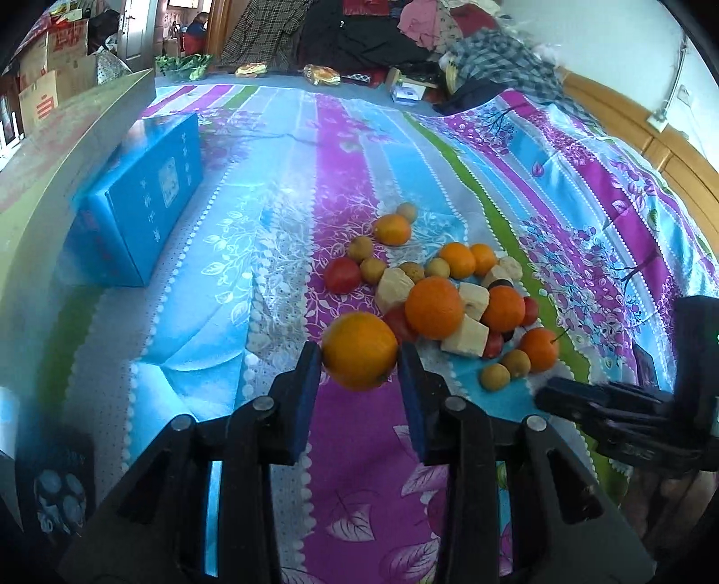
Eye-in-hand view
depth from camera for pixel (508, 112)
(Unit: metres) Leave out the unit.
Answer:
0.632
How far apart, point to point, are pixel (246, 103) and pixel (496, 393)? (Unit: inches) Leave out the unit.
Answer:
26.3
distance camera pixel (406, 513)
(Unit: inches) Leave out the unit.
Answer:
4.5
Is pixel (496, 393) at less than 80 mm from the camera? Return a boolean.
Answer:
False
